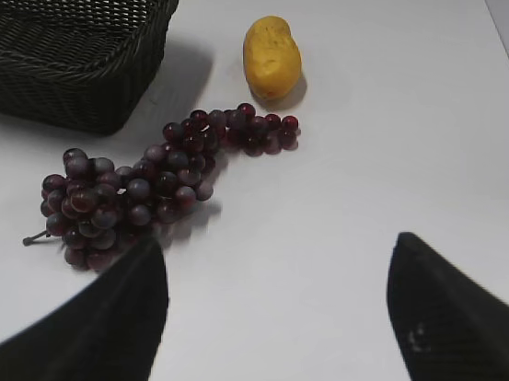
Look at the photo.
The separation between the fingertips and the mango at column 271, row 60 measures 37 cm.
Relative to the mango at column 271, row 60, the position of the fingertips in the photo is lower.
